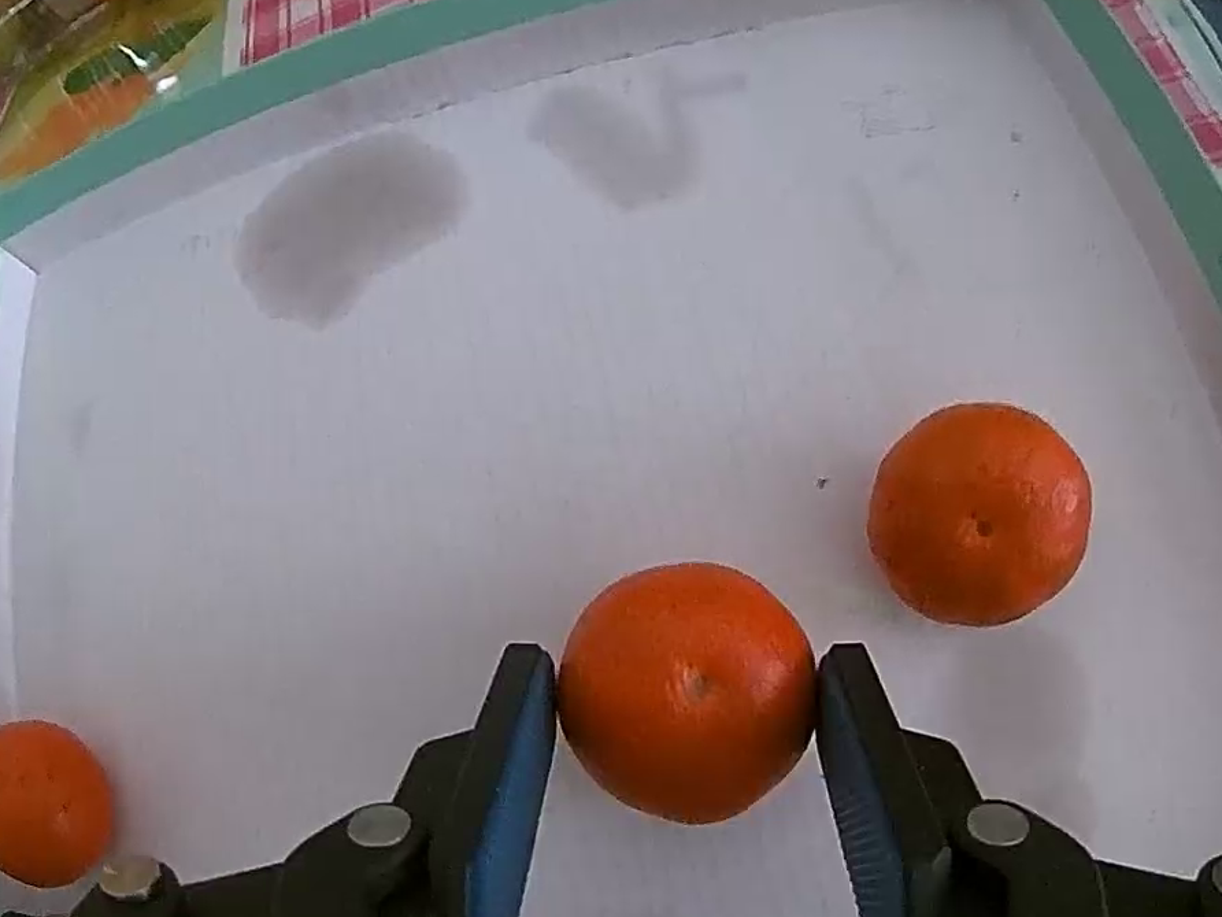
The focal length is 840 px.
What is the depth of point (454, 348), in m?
0.168
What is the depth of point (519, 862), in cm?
8.8
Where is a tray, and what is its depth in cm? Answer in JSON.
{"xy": [533, 287], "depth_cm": 17.1}
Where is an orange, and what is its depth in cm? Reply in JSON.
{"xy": [982, 503], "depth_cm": 11.8}
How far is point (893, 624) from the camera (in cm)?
14.3
